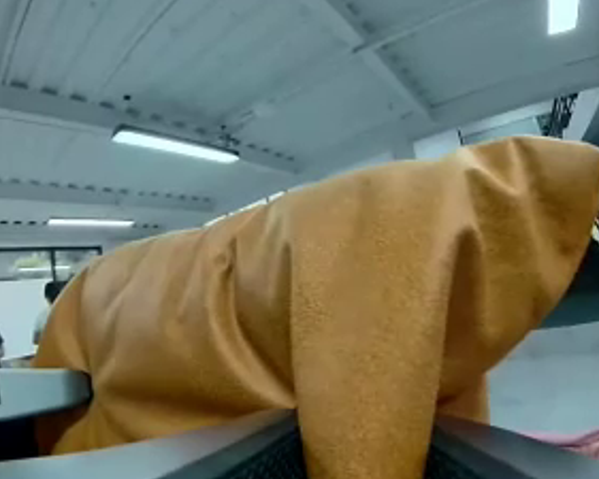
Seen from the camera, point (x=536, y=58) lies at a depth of 2.3 meters.
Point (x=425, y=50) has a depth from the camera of 2.3 meters.
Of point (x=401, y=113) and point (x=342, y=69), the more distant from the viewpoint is point (x=401, y=113).
